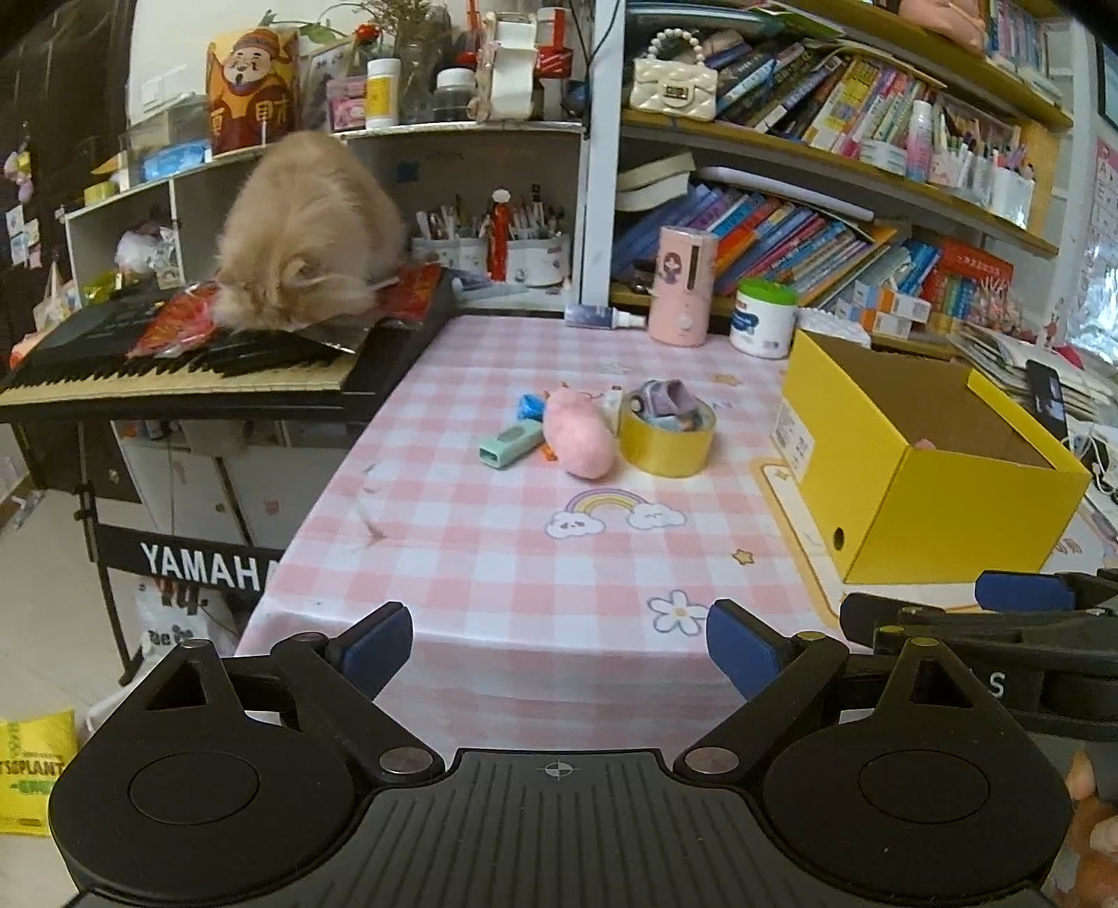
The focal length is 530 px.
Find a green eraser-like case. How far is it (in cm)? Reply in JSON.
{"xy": [511, 444], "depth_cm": 43.7}
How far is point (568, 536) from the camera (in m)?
0.373
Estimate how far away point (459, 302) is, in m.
0.835
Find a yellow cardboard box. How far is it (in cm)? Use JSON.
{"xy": [909, 482], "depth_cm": 28.5}
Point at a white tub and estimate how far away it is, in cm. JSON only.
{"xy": [762, 316], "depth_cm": 67.5}
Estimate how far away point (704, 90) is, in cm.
57.6
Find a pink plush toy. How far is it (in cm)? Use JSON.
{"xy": [578, 441], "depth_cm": 41.1}
